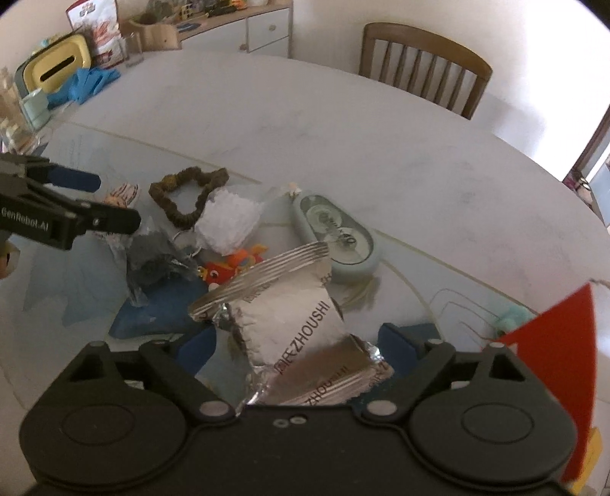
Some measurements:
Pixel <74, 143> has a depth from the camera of 30.0cm.
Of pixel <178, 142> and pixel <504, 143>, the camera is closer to pixel <178, 142>.
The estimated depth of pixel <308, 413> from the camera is 5.7cm.
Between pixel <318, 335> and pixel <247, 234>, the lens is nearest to pixel <318, 335>.
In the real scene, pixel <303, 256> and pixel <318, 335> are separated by 4.3cm, point to point.
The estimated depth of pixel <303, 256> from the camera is 14.8cm.
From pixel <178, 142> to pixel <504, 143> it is 46.5cm.
